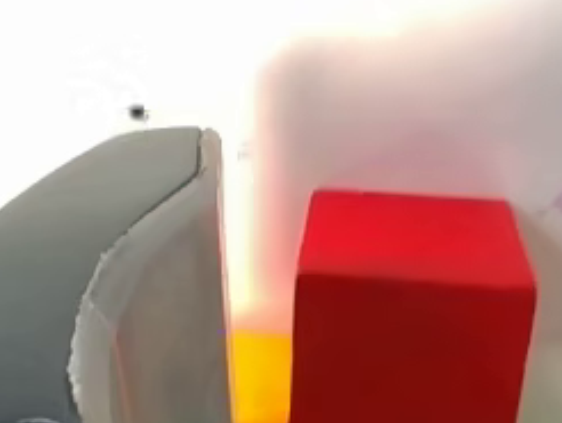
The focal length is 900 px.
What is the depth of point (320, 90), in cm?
18.0
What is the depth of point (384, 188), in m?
0.186
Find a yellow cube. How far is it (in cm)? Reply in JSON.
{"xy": [259, 385], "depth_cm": 19.5}
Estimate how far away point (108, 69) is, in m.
0.187
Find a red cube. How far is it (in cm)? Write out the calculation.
Pixel: (412, 328)
Endpoints: (294, 324), (531, 341)
Size in pixels = √((531 − 294)² + (341 − 324)²) = 238 px
Real size ≈ 4.0 cm
Distance from the camera = focal length × real size / size in pixels = 900 × 4.0 / 238 = 15.1 cm
